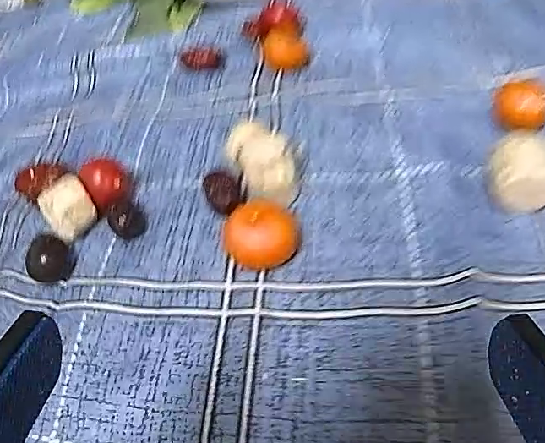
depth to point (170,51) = 40.1 centimeters
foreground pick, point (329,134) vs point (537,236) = point (537,236)
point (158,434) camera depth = 19.7 centimeters
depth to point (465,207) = 24.7 centimeters
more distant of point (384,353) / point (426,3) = point (426,3)
